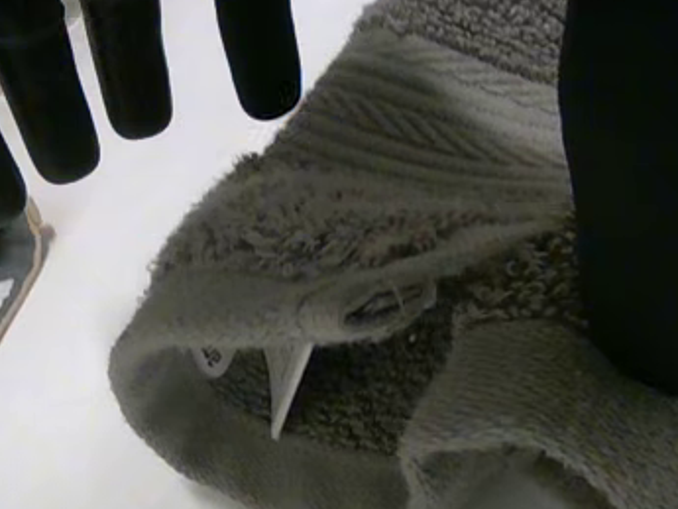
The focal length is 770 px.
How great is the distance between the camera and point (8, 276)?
302 millimetres

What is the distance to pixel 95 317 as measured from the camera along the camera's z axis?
253mm

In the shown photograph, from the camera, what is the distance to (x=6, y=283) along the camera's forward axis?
0.299 meters

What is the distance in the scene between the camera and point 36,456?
0.708 ft

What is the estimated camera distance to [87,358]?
23.8cm

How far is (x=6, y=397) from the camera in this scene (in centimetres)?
24.7

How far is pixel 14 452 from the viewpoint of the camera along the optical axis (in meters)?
0.223

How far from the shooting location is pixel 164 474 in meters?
0.183
